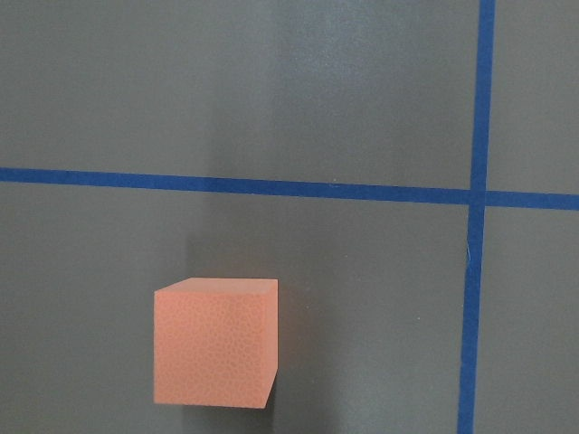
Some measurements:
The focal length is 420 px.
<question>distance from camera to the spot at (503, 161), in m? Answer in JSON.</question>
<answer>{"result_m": 0.272}</answer>
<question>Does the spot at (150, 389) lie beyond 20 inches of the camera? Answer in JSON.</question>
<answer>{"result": false}</answer>
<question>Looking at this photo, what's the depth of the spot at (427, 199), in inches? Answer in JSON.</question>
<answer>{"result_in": 10.8}</answer>
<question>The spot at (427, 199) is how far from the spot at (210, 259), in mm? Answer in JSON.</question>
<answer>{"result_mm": 152}</answer>
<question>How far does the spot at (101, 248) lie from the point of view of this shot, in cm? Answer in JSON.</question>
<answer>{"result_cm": 29.4}</answer>
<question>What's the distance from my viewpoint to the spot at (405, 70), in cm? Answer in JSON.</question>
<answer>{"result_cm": 27.8}</answer>
